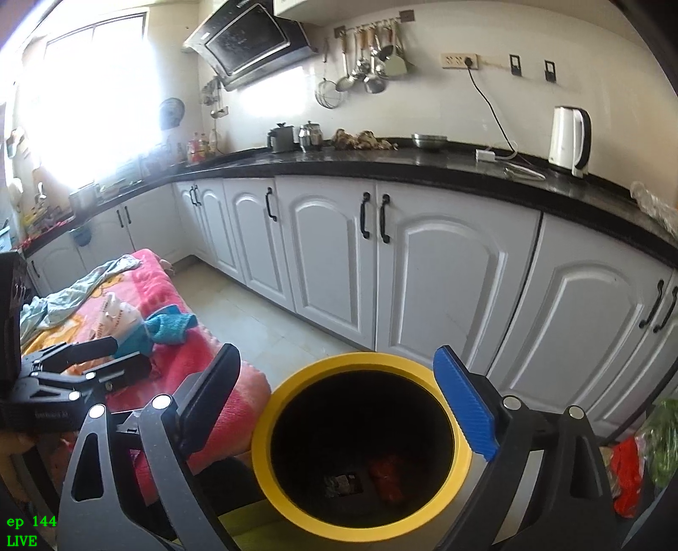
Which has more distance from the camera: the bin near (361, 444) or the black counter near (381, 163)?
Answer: black counter
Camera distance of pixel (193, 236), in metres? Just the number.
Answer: 1.615
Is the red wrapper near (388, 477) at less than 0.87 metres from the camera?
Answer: yes
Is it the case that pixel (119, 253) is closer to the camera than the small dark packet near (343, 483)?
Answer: no
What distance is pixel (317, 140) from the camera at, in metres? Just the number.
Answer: 1.040
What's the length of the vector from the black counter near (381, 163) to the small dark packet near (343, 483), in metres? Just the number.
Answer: 0.674
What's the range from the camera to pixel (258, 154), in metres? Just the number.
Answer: 1.362
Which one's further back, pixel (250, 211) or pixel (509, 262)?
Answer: pixel (250, 211)
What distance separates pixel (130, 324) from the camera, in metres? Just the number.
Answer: 0.293
